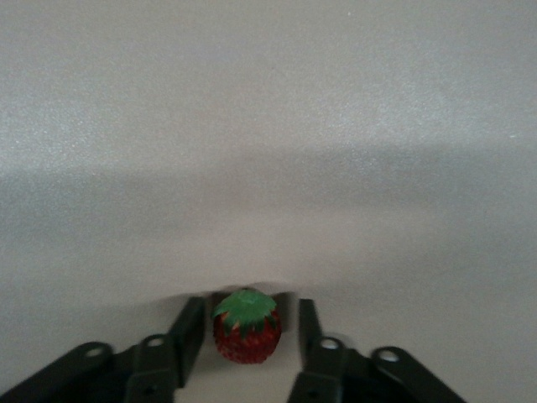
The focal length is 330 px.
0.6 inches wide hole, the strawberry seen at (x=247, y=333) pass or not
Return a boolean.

False

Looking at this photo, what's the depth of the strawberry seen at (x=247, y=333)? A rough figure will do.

Depth: 0.14 meters.

